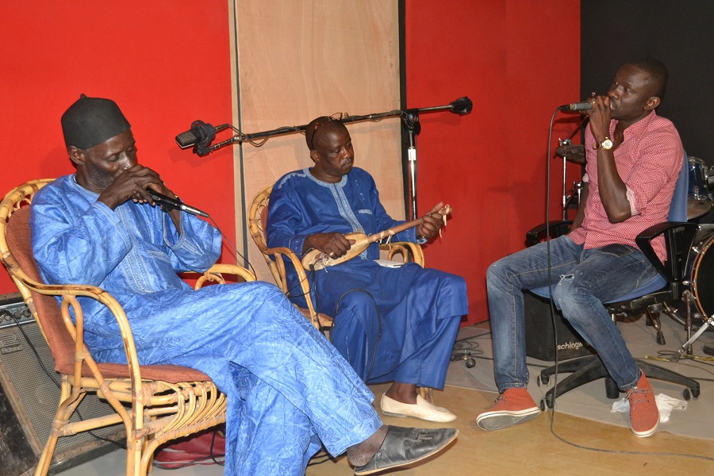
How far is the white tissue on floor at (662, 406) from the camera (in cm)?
295.1
